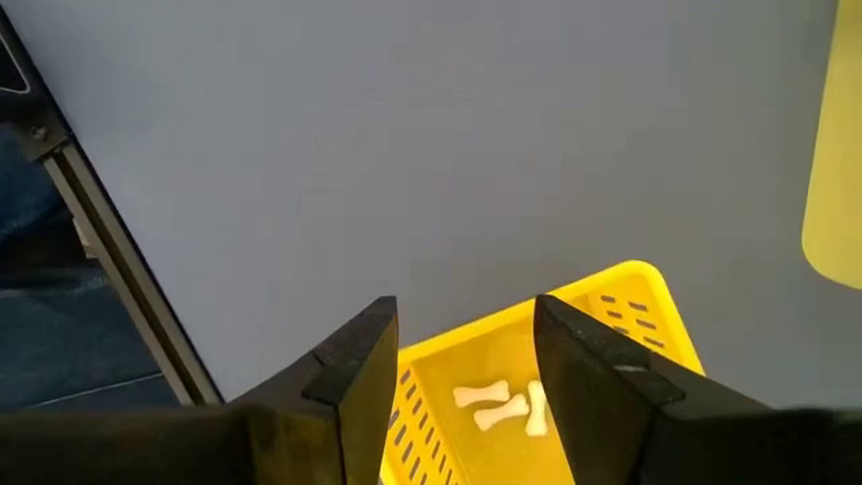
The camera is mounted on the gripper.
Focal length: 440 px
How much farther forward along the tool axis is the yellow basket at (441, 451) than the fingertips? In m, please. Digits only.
0.056
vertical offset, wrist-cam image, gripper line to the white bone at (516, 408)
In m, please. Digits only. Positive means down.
+0.086
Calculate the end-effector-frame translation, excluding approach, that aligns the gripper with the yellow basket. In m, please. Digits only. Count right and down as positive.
[-0.006, +0.103]
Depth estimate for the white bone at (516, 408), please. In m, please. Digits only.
0.200
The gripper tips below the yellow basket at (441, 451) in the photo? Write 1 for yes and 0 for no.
0
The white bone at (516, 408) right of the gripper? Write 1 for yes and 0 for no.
1
